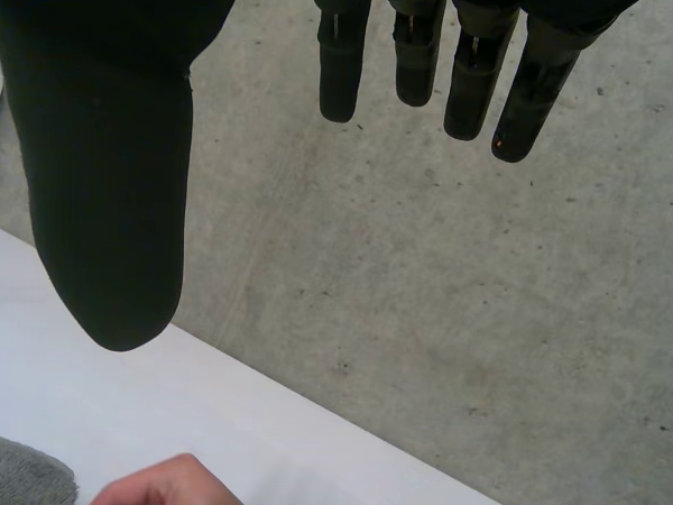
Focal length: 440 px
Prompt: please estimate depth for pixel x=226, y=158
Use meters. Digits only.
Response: 0.724

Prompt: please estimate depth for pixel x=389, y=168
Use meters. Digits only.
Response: 0.671

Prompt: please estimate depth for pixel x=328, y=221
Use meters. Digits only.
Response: 0.694

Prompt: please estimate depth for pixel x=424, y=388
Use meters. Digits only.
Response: 0.673

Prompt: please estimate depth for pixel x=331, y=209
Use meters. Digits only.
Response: 0.692

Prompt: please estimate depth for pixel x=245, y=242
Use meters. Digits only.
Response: 0.724

